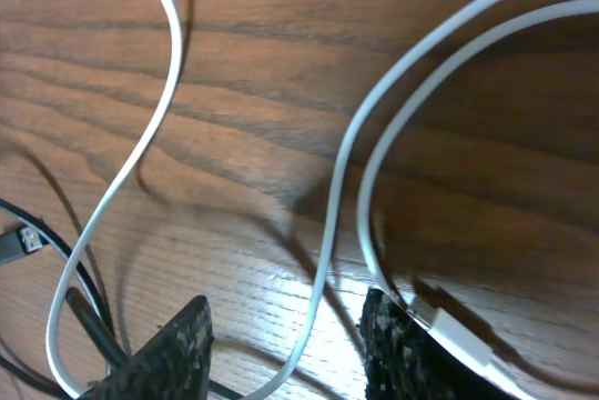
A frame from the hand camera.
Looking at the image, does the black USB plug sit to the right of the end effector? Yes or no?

No.

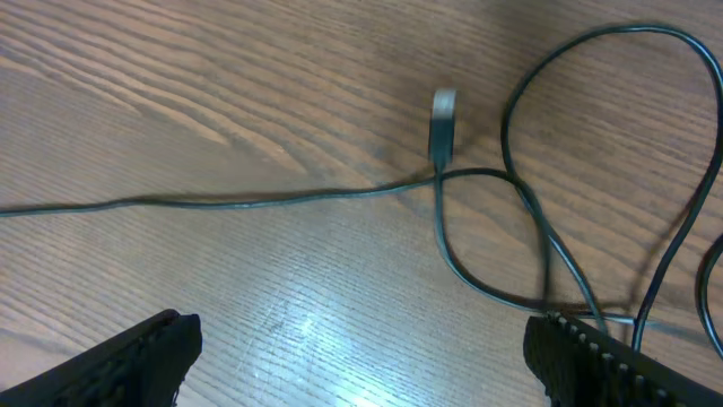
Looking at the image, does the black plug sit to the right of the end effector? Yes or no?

Yes.

